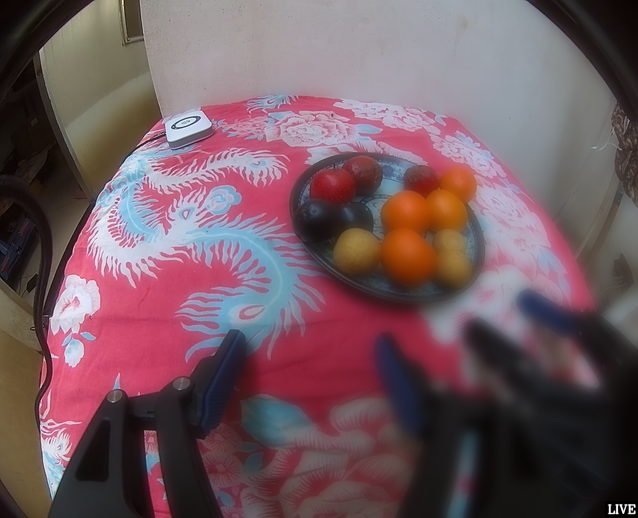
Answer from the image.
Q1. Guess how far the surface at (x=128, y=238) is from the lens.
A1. ~16.0 centimeters.

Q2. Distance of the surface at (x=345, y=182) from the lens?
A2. ~14.7 centimeters.

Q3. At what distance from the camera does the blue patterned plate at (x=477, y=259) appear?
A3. ~14.1 centimeters.

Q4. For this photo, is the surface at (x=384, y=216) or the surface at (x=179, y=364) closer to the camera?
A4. The surface at (x=179, y=364).

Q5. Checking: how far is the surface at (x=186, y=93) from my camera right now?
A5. ~28.0 centimeters.

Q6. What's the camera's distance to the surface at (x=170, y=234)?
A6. ~16.3 centimeters.

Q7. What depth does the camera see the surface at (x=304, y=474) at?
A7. ~8.6 centimeters.

